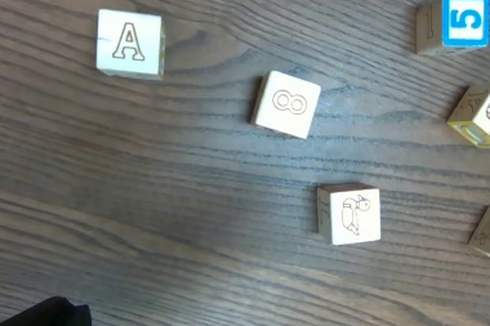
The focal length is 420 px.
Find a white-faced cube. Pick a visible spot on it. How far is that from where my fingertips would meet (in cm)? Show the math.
Where the fingertips would meet: pixel (277, 323), depth ≈ 9.5 cm
White-faced cube: pixel (132, 36), depth ≈ 20.8 cm
Ahead = object depth − fingertip depth = 20.8 − 9.5 = 11.3 cm
Right of the fingertips ≈ -7.4 cm
Down from the fingertips ≈ -10.3 cm
Distance = √(ahead² + right² + down²) = √(11.3² + (-7.4)² + (-10.3)²) = 17.0 cm
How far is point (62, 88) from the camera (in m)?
0.232
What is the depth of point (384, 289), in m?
0.281
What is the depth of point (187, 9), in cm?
24.1
